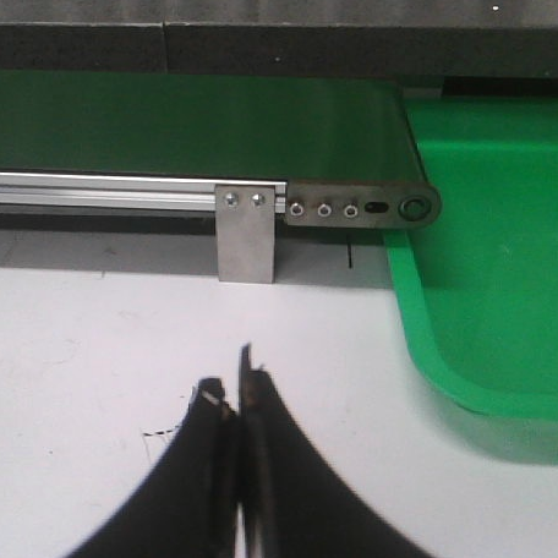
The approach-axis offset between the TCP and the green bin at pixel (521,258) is two hundred fifty-eight millimetres.
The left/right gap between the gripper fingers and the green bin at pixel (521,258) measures one hundred eighty-one millimetres to the right.
